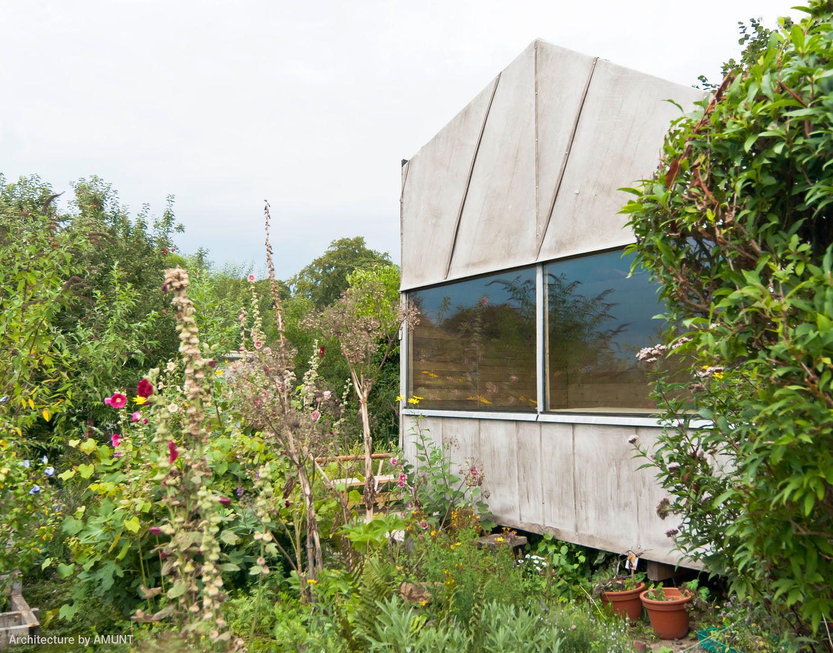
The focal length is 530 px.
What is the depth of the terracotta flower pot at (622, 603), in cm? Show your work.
Opposite edges: (601, 600), (640, 600)
Real span ≈ 26.3 cm
Span in pixels = 640 - 601 = 39 px
Depth = focal length × real span / span in pixels = 530 × 26.3 / 39 = 357.4 cm
